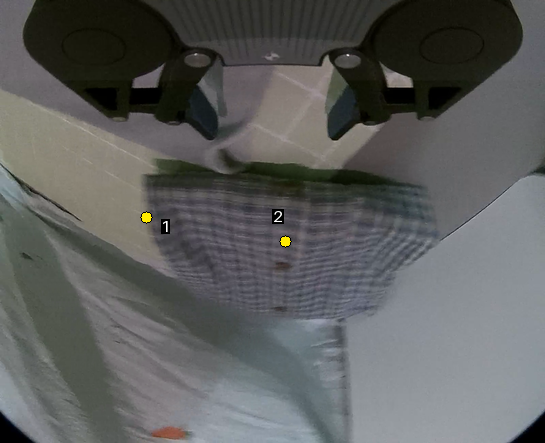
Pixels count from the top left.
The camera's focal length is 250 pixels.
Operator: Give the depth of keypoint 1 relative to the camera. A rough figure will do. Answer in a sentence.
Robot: From the viewpoint of this photo, keypoint 1 is 31 centimetres away.
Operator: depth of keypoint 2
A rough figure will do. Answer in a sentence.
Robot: The distance between the camera and keypoint 2 comes out to 22 centimetres.
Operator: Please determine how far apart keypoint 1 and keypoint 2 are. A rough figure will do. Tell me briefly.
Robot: Going straight from keypoint 1 to keypoint 2 covers 20 centimetres.
